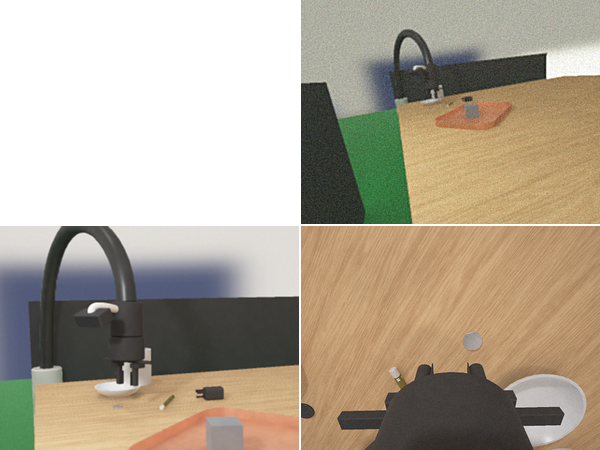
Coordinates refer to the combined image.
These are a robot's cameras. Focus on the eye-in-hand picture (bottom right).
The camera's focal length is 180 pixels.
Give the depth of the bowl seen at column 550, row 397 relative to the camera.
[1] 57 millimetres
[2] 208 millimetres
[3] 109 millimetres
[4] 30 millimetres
[2] 208 millimetres

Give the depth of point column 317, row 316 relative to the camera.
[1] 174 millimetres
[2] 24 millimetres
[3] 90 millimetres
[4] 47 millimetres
[1] 174 millimetres

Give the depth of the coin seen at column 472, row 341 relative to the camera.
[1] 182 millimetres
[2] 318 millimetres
[1] 182 millimetres

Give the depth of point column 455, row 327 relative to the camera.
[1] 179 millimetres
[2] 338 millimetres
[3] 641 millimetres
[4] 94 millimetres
[1] 179 millimetres

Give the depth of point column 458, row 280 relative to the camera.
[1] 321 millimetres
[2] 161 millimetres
[2] 161 millimetres

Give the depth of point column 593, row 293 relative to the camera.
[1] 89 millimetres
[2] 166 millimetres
[2] 166 millimetres

